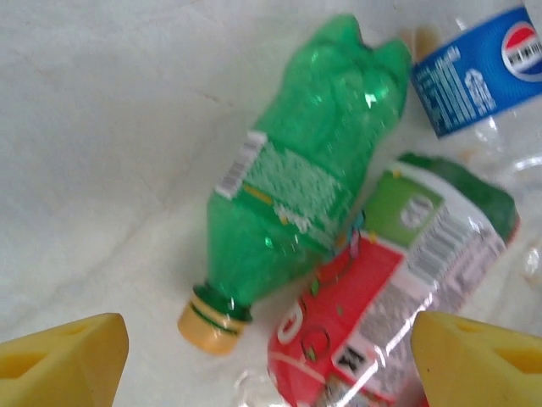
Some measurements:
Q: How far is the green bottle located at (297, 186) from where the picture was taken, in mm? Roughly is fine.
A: 132
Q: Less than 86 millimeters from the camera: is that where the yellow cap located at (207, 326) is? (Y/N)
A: N
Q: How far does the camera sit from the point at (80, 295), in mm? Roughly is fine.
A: 177
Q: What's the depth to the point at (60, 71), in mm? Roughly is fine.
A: 182
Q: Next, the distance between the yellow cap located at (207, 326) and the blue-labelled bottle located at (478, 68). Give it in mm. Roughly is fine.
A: 170
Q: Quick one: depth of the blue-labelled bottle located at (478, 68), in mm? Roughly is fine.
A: 151
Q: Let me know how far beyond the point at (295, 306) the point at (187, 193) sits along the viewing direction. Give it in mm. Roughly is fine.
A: 31
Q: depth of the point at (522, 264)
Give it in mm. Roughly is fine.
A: 208
